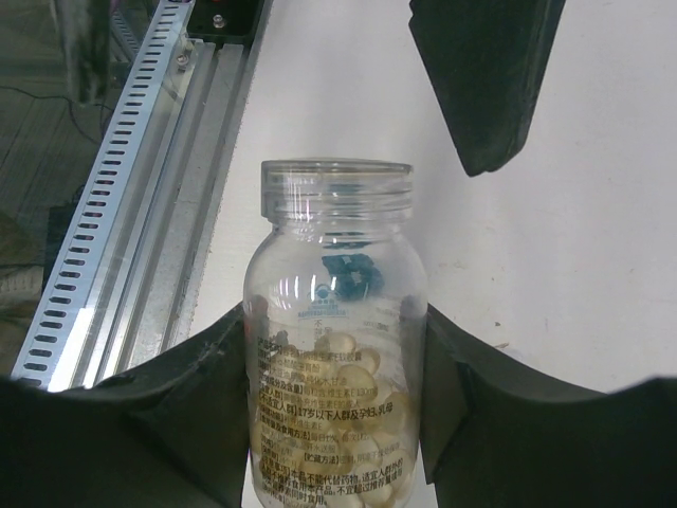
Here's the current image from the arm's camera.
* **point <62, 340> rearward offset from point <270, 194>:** 9 inches
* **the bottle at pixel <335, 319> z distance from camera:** 4 inches
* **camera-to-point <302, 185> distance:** 4 inches
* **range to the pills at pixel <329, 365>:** 4 inches
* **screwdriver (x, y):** no screwdriver in this image
